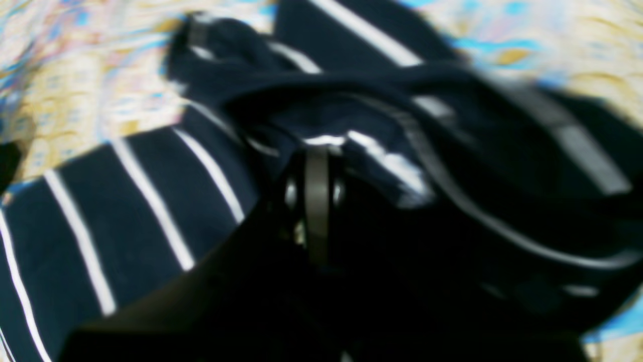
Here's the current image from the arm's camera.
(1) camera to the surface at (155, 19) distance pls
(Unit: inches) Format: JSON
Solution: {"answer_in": 7.1}
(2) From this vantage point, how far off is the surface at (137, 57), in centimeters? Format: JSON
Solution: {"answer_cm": 18.0}
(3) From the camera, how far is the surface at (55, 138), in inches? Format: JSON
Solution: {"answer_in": 7.3}
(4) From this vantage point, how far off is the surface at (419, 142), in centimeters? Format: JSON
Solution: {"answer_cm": 11.9}
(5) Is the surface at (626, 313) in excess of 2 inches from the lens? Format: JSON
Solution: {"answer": true}
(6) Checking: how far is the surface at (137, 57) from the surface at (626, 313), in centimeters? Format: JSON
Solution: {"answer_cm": 28.5}
